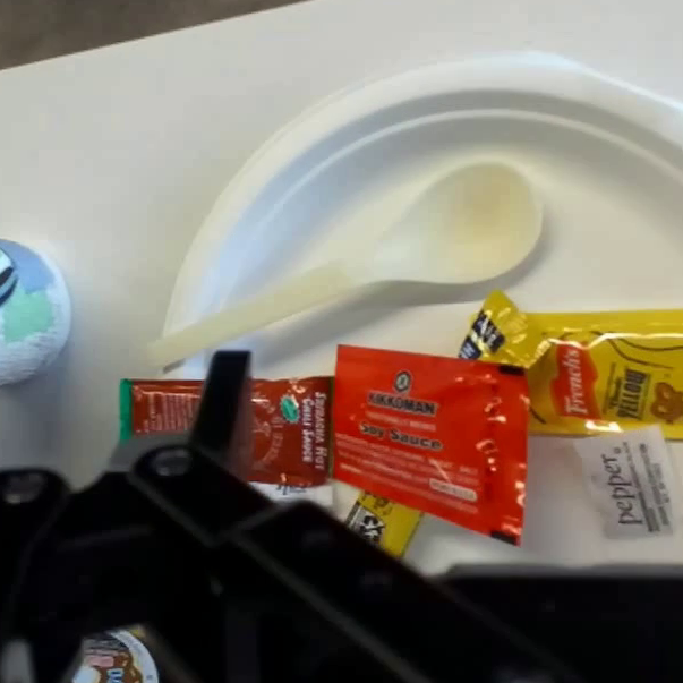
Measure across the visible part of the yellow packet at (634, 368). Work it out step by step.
Real span ≈ 3.4 cm
Opposite edges: (633, 310), (637, 427)
Span in the image = √((637 − 633)² + (427 − 310)²) = 117 px
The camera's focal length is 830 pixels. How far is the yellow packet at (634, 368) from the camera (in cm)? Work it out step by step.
Depth = focal length × real span ÷ span in the image = 830 × 3.4 ÷ 117 = 24.1 cm
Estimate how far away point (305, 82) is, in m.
0.297
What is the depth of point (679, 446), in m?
0.239
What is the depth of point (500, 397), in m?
0.229
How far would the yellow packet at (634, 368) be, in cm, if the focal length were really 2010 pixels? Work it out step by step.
Depth = focal length × real span ÷ span in the image = 2010 × 3.4 ÷ 117 = 58.4 cm
